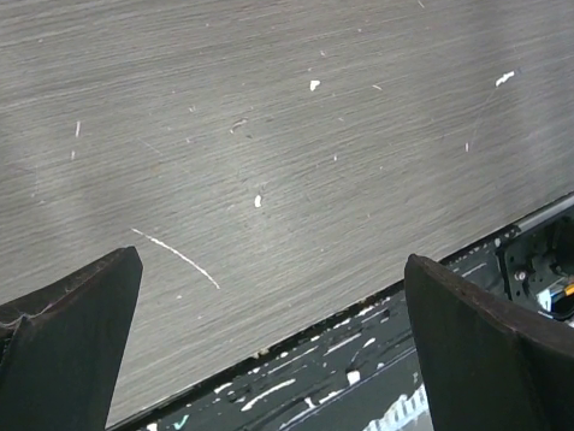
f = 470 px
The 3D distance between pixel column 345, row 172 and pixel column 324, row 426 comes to 22.0 cm.
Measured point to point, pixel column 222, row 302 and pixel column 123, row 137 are 14.1 cm apart.
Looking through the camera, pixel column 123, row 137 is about 31.5 cm away.
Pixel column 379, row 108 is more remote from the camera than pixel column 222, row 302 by 5.7 cm.
